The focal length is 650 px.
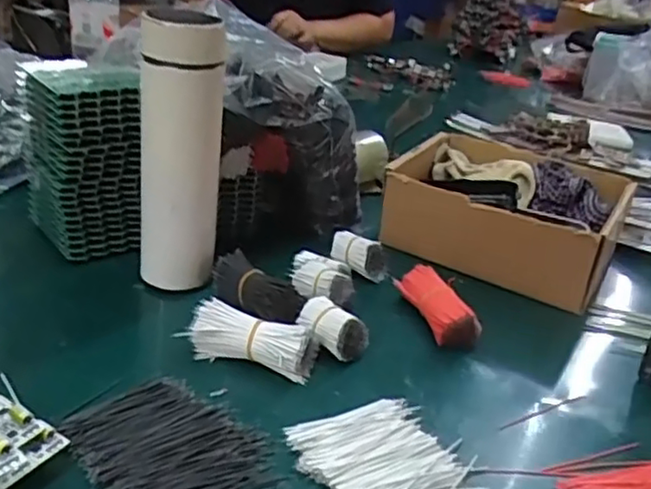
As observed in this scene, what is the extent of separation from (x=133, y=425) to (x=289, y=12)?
110.0 cm

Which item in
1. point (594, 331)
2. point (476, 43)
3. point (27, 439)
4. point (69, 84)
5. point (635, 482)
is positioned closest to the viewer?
point (27, 439)

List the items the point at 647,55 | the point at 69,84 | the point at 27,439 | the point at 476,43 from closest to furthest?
the point at 27,439, the point at 69,84, the point at 647,55, the point at 476,43

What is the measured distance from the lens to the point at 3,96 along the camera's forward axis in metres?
0.706

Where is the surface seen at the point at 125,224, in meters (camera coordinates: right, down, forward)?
(-0.182, -0.018, 0.593)

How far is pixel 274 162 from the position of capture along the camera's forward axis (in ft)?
2.065

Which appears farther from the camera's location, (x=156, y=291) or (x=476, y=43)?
(x=476, y=43)

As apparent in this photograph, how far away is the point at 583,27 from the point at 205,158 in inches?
51.96

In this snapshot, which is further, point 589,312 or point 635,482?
point 589,312

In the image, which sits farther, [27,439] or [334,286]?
[334,286]

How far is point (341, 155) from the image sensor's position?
62.2 centimetres

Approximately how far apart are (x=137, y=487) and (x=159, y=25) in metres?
0.298

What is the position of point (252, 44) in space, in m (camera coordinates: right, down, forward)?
(-0.061, -0.165, 0.538)

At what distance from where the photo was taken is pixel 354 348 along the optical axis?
1.650 feet

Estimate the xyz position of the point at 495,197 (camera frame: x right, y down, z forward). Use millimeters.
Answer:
(171, -47, 658)

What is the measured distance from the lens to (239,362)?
48.3 cm

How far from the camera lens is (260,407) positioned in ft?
1.457

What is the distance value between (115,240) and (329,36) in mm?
932

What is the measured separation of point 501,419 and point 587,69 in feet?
4.493

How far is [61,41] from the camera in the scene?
0.936 meters

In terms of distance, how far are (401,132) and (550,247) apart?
0.264 m

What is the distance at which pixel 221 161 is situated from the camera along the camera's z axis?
1.861ft

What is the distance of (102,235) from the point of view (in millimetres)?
584
